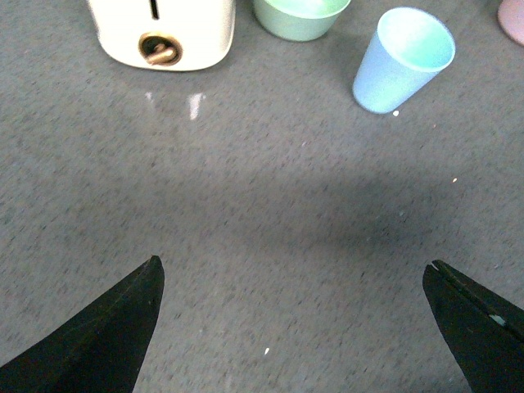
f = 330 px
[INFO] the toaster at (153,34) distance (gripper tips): 0.256 meters
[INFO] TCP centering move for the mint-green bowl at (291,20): Right 0.024 meters and up 0.064 meters
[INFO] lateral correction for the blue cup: Right
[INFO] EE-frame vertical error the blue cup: Up 0.041 meters
